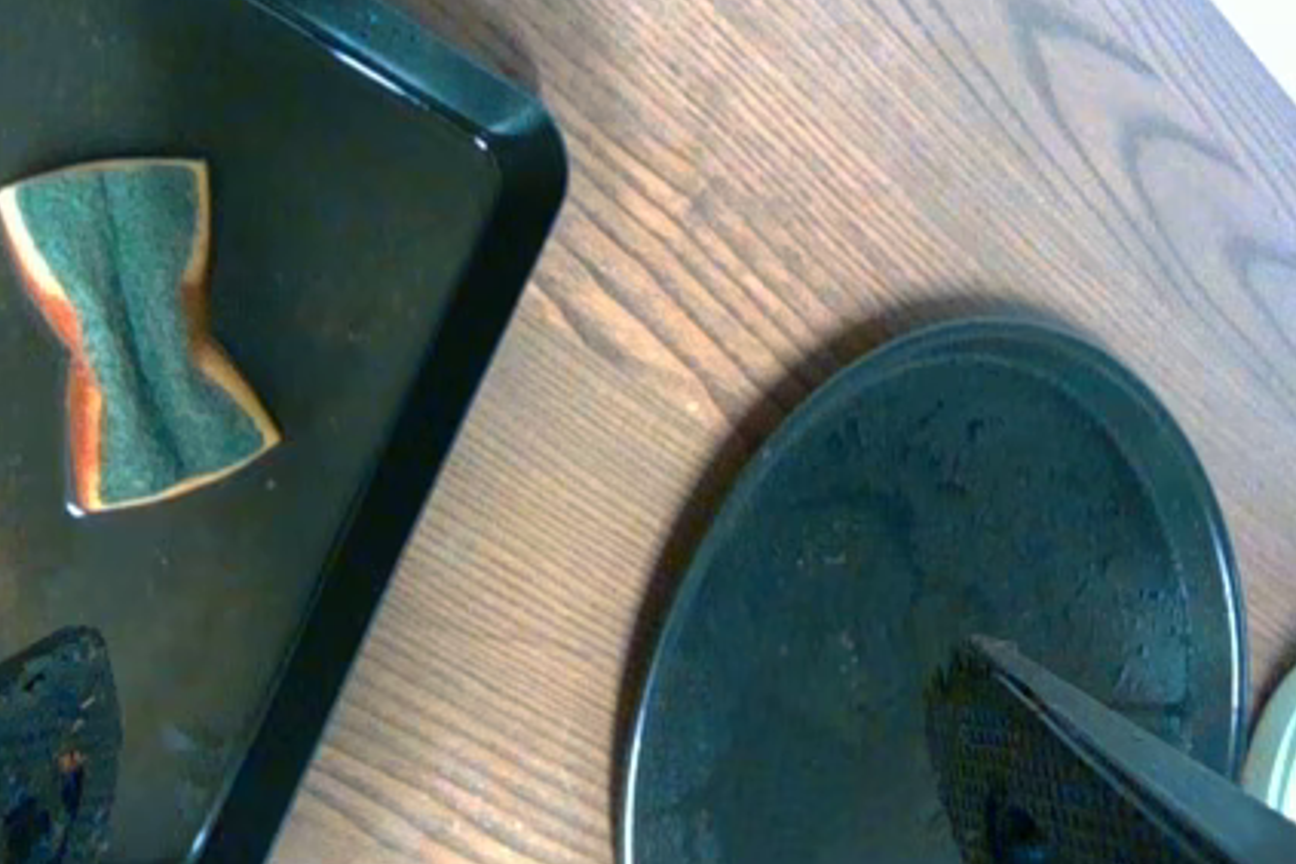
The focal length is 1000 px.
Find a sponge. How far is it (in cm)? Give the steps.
Location: (105, 222)
Edges: (98, 164), (181, 490)
Size in pixels = √((181 − 98)² + (490 − 164)²) = 336 px
Physical size ≈ 9.0 cm
Depth = focal length × physical size ÷ size in pixels = 1000 × 9.0 ÷ 336 = 26.8 cm
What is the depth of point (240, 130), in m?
0.30
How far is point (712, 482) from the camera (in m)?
0.38
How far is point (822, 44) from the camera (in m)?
0.41
